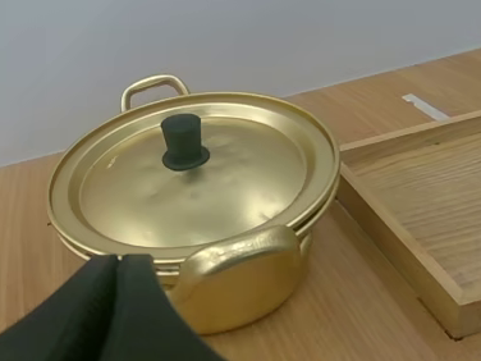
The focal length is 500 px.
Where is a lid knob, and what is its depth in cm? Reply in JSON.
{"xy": [186, 152], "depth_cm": 28.0}
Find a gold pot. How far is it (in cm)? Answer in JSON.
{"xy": [219, 188], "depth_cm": 26.3}
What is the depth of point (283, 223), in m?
0.234
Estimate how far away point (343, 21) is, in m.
0.490
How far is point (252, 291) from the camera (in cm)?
25.0
